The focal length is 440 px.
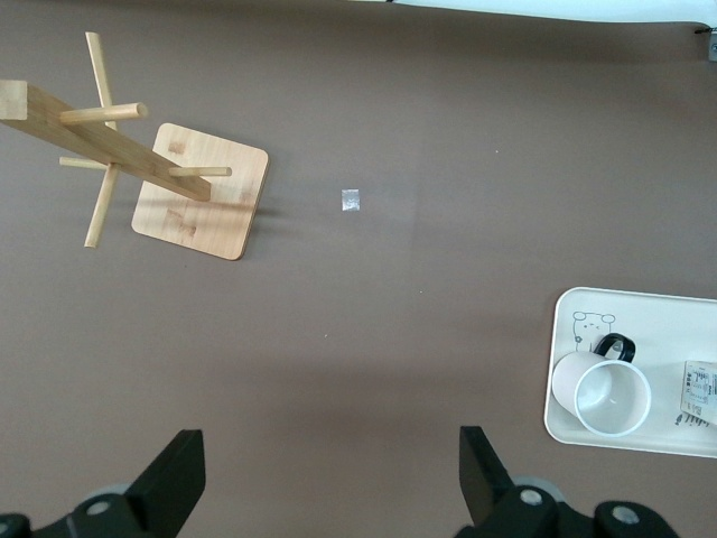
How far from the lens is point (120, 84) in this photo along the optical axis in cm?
61.8

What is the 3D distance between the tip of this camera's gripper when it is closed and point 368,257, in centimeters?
46.0

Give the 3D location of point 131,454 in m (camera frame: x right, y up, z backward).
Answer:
(-0.331, -0.259, -0.619)

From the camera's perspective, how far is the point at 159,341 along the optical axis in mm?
618

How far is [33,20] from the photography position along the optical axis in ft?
2.030

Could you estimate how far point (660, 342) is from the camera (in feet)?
2.001

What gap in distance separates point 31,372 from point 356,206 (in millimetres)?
525

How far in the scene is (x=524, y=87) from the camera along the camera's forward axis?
0.614 m

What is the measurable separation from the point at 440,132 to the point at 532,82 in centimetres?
15.0

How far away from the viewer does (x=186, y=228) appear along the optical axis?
2.001 feet

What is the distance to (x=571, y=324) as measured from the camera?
0.611 metres

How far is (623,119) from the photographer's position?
2.010 feet

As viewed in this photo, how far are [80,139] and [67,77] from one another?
1.294 ft

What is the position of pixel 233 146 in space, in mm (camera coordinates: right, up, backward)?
(-180, 179, -608)

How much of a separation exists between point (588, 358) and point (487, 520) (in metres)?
0.547

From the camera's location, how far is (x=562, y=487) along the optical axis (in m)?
0.613

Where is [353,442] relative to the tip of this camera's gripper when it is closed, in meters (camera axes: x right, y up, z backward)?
(-0.002, -0.177, -0.452)

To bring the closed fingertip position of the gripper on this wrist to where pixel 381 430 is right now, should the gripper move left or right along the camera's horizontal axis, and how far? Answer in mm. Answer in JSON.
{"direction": "right", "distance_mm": 38}

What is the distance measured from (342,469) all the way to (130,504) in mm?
554

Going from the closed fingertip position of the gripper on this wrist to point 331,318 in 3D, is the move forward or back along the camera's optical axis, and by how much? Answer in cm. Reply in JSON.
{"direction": "forward", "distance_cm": 45.2}

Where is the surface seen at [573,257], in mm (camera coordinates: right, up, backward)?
(300, 24, -614)

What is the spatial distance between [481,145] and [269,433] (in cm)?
50.8
